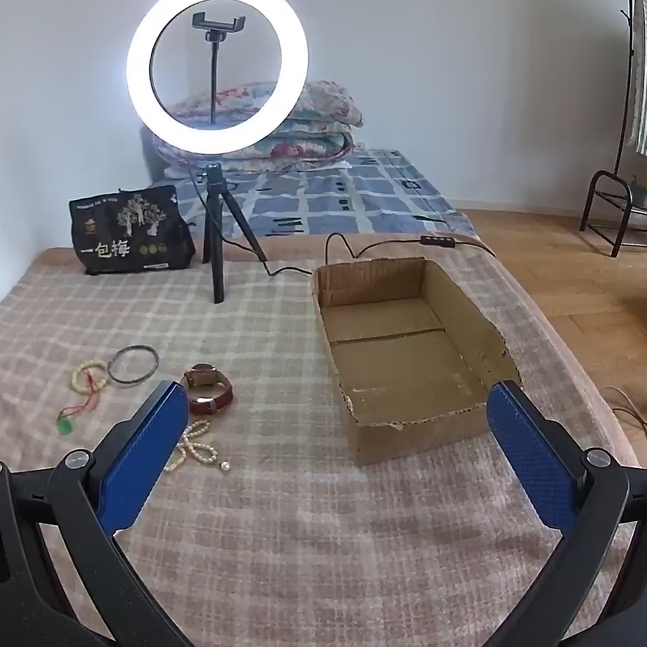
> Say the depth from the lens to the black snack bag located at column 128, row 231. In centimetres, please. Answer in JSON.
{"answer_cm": 54.6}
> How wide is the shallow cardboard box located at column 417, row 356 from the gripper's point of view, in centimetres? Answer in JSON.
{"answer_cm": 18.5}
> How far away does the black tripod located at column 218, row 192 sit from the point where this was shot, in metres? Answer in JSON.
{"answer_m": 0.502}
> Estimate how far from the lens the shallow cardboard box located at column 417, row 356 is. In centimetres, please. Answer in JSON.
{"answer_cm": 40.3}
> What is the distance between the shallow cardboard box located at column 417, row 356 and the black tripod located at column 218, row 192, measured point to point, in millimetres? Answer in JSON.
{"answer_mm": 364}
